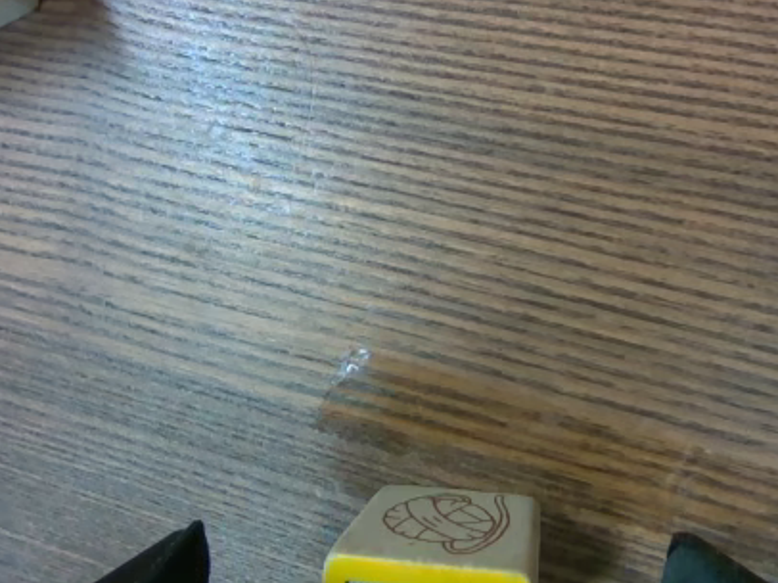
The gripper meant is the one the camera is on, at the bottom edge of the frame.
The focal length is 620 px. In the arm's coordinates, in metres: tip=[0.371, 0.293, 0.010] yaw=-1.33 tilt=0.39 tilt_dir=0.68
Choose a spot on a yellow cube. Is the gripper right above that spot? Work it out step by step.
Yellow cube: pixel (430, 578)
Where the gripper would land: (433, 561)
Error right in the picture ≈ 0.001 m
Error up in the picture ≈ 0.004 m
Picture right, in the arm's axes = (cos(yaw), sin(yaw)) = (cos(-1.33), sin(-1.33)) = (0.238, -0.971)
Picture up, in the arm's axes = (-sin(yaw), cos(yaw)) = (0.971, 0.238)
Move = error right * picture right + error up * picture up = 0.001 * (0.238, -0.971) + 0.004 * (0.971, 0.238) = (0.004, 0.000) m
New position = tip + move = (0.371, 0.293) + (0.004, 0.000) = (0.375, 0.293) m
Length of the move = sqrt(0.004^2 + 0.000^2) = 0.004 m
Lined up (within 0.02 m)? 0.004 < 0.02, so yes
